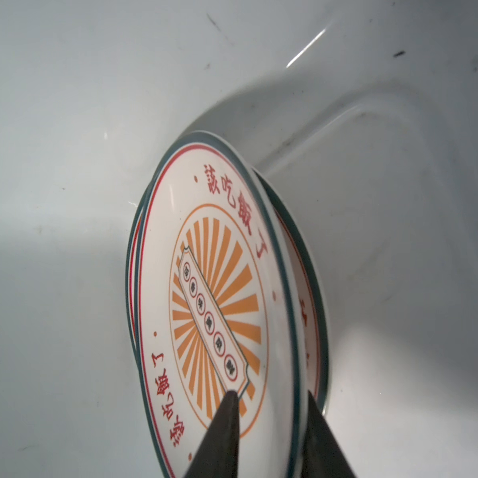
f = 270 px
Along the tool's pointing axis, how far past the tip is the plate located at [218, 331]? 3.6 centimeters
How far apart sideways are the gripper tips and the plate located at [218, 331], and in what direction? left: 1.9 centimeters
